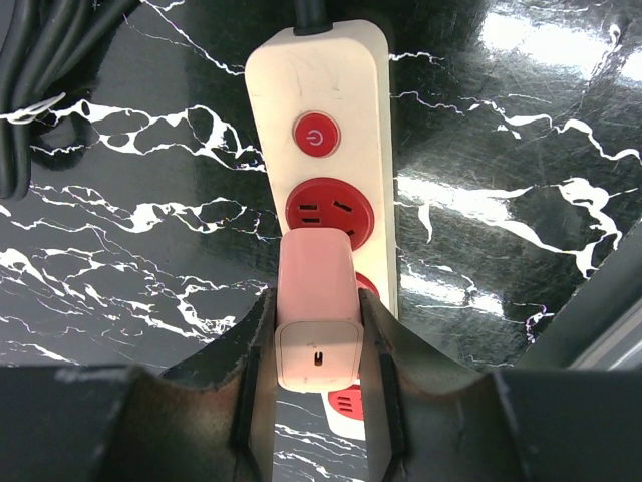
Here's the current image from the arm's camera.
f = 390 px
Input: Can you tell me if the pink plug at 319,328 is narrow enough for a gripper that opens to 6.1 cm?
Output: Yep.
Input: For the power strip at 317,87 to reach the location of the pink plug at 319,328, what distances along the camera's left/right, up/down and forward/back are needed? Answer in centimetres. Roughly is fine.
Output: Right 0 cm, down 8 cm and back 1 cm.
